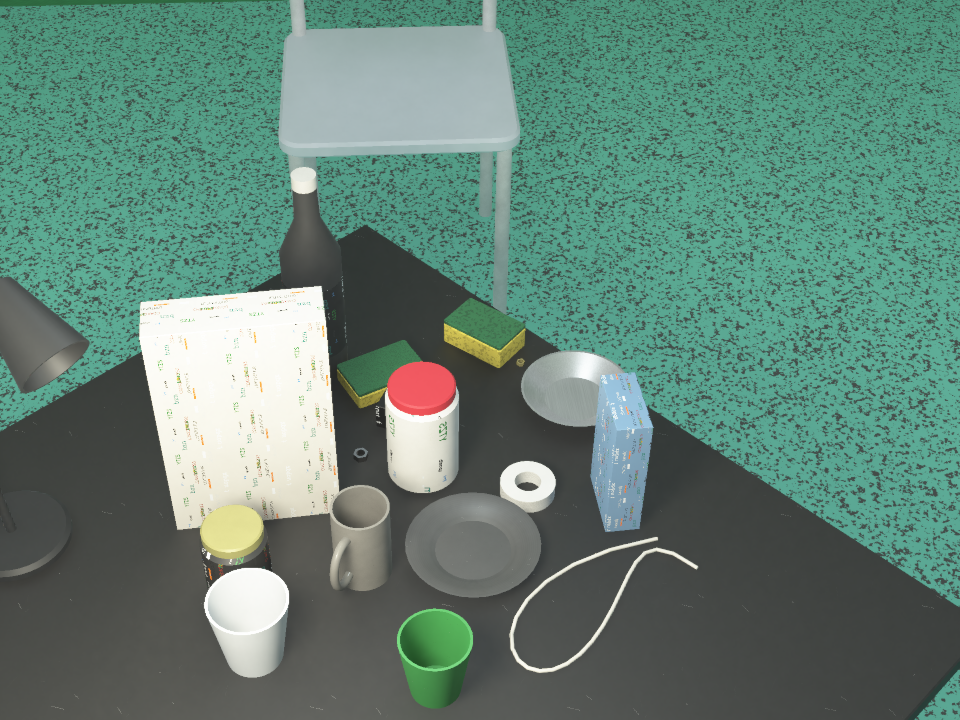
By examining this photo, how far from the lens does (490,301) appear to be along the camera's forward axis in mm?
2918

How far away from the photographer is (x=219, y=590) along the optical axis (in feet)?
4.84

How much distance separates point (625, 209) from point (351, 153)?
84.0 centimetres

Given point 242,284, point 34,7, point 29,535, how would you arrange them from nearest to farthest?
point 29,535 < point 242,284 < point 34,7

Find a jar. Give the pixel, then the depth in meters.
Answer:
[422,427], 1.608 meters

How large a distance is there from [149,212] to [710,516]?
1.85m

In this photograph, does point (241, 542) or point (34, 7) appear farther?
point (34, 7)

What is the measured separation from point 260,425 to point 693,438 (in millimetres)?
553

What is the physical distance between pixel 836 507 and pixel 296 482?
123.5 cm

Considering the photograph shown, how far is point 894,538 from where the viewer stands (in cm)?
245.9

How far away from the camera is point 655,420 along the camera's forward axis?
5.865ft

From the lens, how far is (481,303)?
6.213 ft

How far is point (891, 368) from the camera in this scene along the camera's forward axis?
278.4cm

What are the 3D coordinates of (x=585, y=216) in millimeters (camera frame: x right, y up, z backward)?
(235, 320, -3140)

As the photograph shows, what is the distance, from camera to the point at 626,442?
154.9 cm

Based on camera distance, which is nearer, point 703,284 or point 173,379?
point 173,379

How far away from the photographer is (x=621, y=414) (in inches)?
61.09

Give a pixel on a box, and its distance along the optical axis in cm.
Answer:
(621, 451), 155.8 cm

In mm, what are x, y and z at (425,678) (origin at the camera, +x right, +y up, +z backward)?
(-55, -321, -1418)
